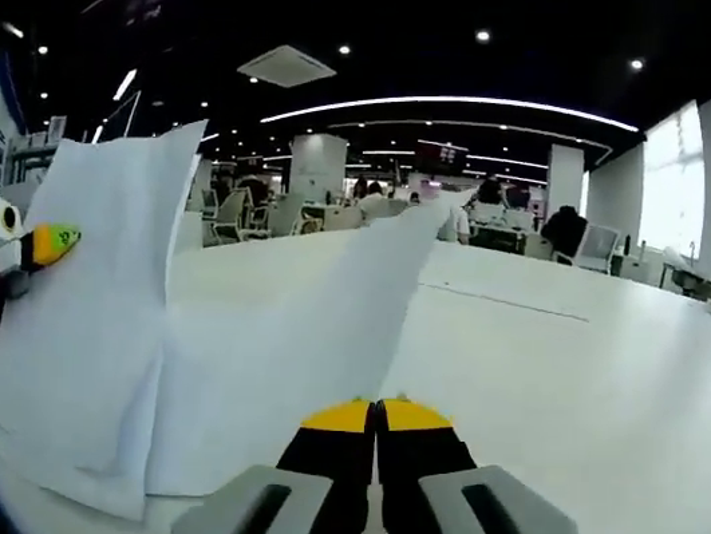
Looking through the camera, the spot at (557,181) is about 426 cm away.
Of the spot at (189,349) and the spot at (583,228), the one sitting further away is the spot at (583,228).
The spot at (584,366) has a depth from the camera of 19 cm.
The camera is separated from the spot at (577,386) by 16 cm.
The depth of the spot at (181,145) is 20 cm.
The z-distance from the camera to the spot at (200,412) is 13 cm.
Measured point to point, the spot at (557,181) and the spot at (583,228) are 317 cm apart.
